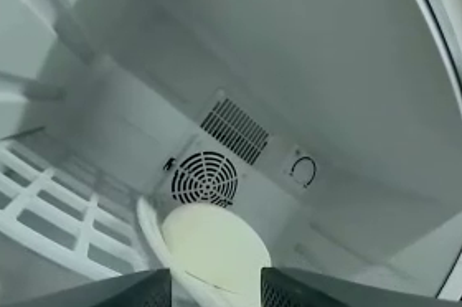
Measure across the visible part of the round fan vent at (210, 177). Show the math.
Actual size ≈ 7.9 cm
Edge pixels: (172, 175), (238, 180)
Size in the image = sqrt((238 - 172)^2 + (180 - 175)^2) = 66 px
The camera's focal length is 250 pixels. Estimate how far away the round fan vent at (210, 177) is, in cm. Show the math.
Distance from the camera = focal length * actual size / size in the image = 250 * 7.9 / 66 = 29.9 cm
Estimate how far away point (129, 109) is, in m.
0.24
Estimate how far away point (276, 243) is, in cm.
34.1
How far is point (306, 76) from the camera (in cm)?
21.1
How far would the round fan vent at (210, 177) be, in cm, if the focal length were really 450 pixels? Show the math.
Distance from the camera = focal length * actual size / size in the image = 450 * 7.9 / 66 = 53.9 cm
